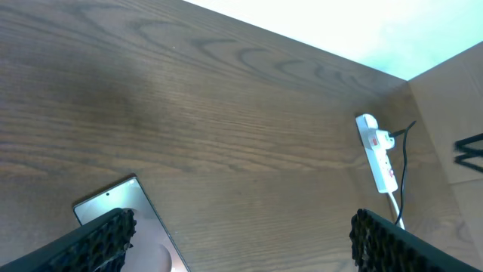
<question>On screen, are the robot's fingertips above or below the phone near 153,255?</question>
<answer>above</answer>
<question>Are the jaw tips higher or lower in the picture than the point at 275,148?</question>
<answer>lower</answer>
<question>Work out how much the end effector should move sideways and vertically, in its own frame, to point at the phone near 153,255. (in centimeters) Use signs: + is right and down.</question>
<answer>-11.0, 19.2</answer>
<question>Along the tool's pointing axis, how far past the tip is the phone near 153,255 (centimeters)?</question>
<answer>13.3</answer>
